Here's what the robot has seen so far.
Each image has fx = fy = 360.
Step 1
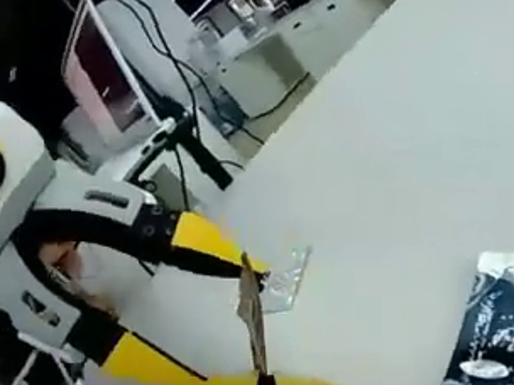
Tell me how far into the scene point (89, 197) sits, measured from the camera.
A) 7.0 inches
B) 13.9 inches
A) 7.0 inches
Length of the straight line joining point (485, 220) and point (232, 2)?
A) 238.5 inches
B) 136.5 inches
A) 238.5 inches
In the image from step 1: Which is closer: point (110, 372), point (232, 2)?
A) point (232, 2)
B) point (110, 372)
B) point (110, 372)
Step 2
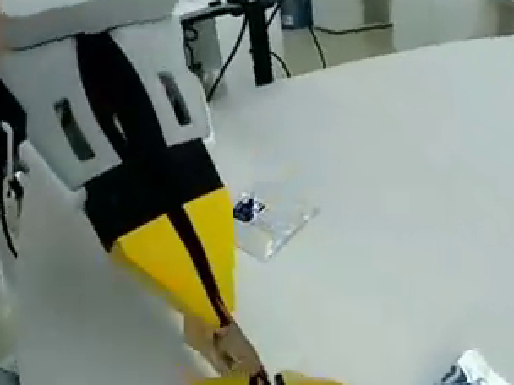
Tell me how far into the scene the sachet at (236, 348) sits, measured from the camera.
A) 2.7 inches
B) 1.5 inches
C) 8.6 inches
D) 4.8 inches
D) 4.8 inches
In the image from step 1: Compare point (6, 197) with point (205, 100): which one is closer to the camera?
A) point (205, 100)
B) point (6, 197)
B) point (6, 197)
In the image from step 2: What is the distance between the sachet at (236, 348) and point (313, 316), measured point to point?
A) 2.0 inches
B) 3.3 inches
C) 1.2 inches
B) 3.3 inches
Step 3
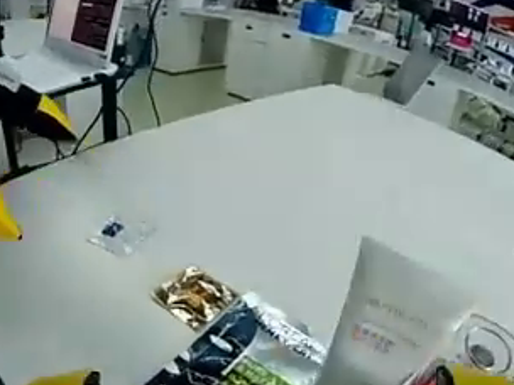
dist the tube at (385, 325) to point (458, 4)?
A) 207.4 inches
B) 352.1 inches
A) 207.4 inches
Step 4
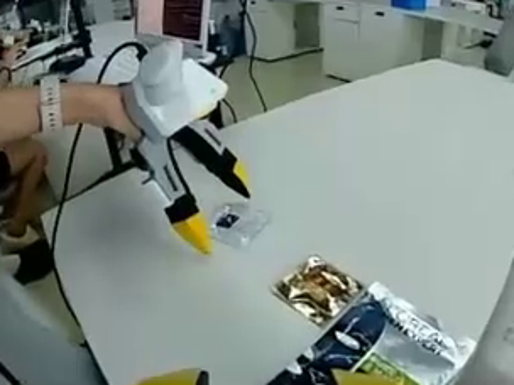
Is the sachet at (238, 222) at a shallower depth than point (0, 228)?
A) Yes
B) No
A) Yes
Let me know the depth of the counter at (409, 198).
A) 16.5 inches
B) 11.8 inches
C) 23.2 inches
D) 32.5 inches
A) 16.5 inches
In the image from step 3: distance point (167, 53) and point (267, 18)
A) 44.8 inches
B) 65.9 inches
A) 44.8 inches
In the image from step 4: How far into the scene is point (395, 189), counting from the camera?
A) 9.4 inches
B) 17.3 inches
B) 17.3 inches
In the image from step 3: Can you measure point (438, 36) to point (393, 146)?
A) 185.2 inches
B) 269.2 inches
A) 185.2 inches
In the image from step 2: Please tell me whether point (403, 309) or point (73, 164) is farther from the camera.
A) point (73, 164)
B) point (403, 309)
B) point (403, 309)
